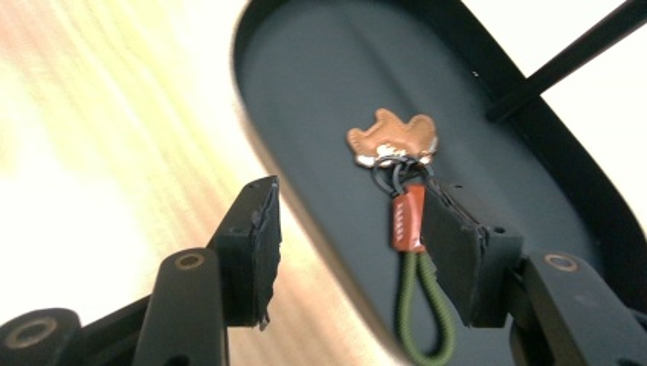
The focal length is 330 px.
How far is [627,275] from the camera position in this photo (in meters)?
0.192

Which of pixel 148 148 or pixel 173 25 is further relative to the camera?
pixel 173 25

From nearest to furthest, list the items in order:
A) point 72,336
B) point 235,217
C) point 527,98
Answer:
1. point 72,336
2. point 235,217
3. point 527,98

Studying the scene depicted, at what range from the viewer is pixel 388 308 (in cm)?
19.4

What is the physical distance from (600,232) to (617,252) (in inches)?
0.53

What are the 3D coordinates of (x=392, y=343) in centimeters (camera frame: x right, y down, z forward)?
(4.0, 9.3, 19.0)

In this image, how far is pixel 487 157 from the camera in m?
0.218

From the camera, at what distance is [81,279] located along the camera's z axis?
0.188m

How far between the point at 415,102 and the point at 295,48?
91 mm

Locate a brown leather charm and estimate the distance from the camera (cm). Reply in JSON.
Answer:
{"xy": [391, 138], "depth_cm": 21.6}

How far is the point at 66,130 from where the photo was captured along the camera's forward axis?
0.206 metres

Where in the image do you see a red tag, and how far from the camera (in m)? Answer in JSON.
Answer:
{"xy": [409, 220], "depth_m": 0.199}

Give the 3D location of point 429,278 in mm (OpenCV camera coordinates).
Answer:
(63, 57, 197)

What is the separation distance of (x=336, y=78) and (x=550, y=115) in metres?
0.133

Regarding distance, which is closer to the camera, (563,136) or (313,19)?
(563,136)

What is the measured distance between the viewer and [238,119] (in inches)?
8.43

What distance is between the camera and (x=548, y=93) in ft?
0.766

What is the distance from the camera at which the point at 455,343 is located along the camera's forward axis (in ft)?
0.627

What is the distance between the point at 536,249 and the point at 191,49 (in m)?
0.259
